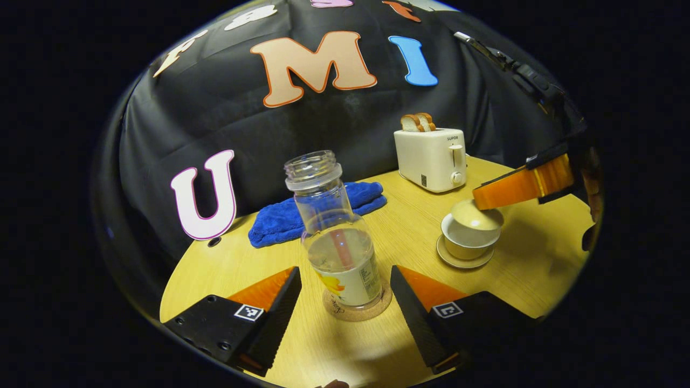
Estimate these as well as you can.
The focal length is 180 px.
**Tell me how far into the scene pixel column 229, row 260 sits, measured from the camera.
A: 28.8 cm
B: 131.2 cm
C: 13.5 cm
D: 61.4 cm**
A

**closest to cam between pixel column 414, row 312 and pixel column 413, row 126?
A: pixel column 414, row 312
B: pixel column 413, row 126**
A

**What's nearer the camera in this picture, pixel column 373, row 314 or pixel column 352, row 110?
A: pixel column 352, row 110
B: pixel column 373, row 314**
B

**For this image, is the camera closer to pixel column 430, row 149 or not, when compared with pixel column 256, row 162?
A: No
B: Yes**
B

